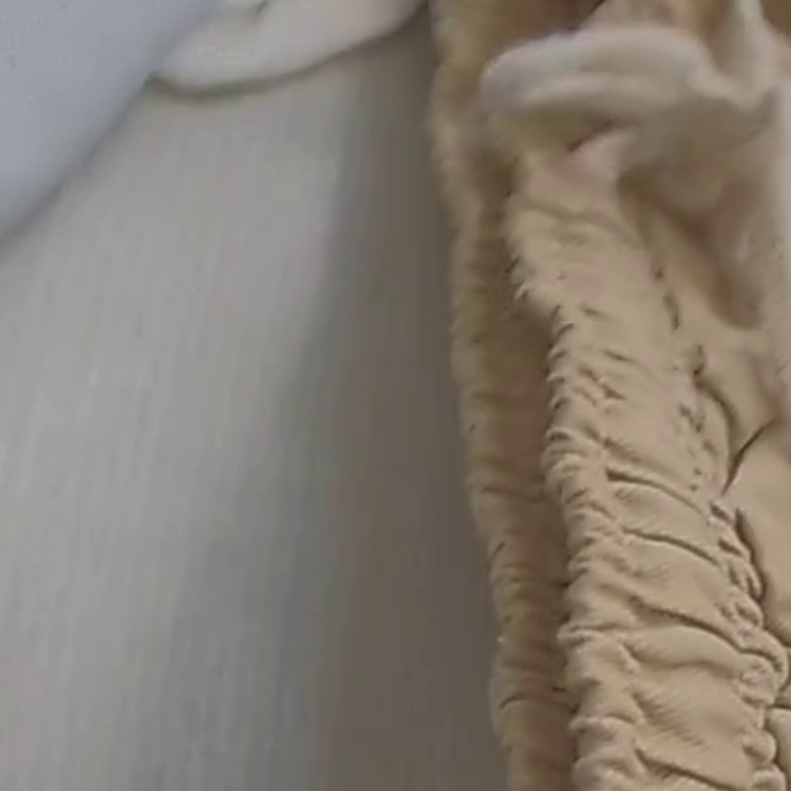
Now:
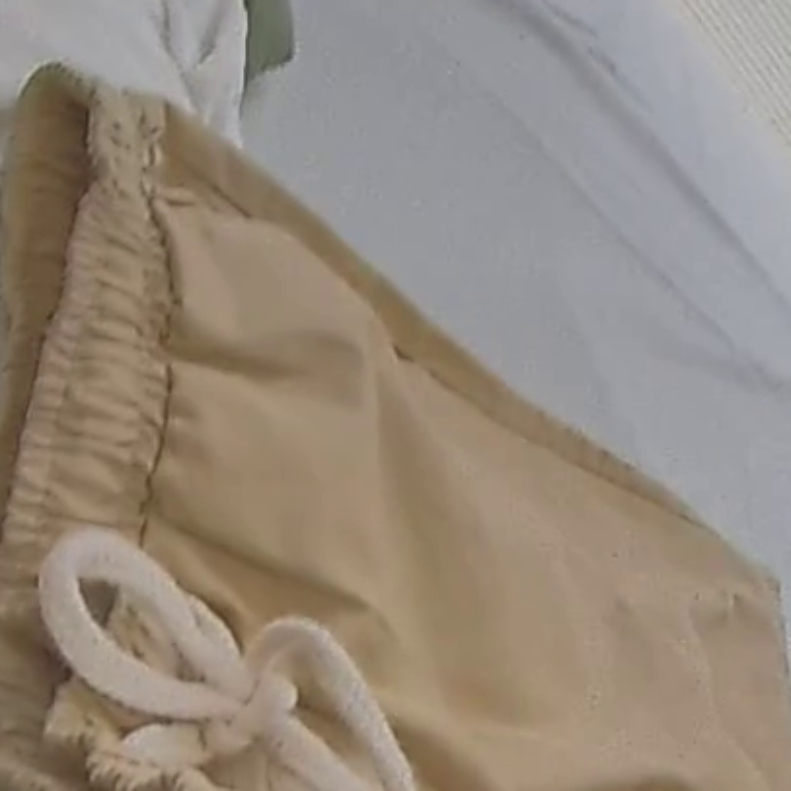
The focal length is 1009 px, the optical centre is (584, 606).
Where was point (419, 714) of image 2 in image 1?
out of view
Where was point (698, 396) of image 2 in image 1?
out of view
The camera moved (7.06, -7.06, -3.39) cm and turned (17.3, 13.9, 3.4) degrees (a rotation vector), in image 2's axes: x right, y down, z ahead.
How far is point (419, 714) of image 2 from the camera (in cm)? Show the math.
Same point in image 1: out of view, so can't triangulate
Depth by eye ~ 25.0 cm
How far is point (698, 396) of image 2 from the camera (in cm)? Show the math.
Same point in image 1: out of view, so can't triangulate
Depth by eye ~ 62.4 cm
